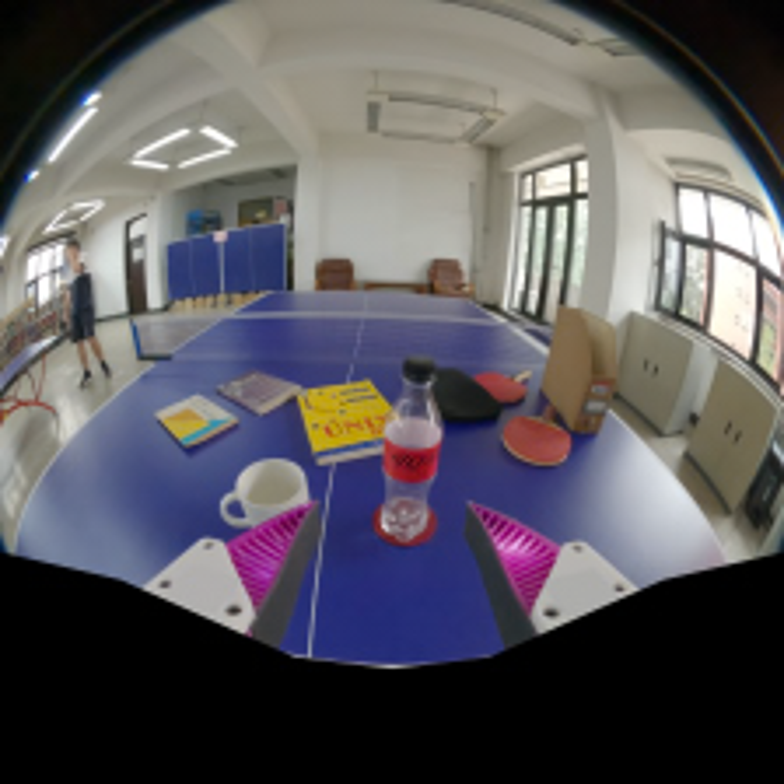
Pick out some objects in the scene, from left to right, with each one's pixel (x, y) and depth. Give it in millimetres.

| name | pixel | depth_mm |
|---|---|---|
| table tennis net | [155, 337] | 954 |
| yellow book | [194, 421] | 567 |
| gray book | [257, 390] | 714 |
| white mug | [274, 488] | 385 |
| brown armchair | [330, 274] | 5277 |
| yellow book | [341, 421] | 602 |
| clear plastic bottle | [414, 432] | 296 |
| brown armchair | [446, 274] | 5647 |
| red table tennis paddle | [505, 390] | 791 |
| red table tennis paddle | [533, 439] | 583 |
| cardboard box | [579, 376] | 607 |

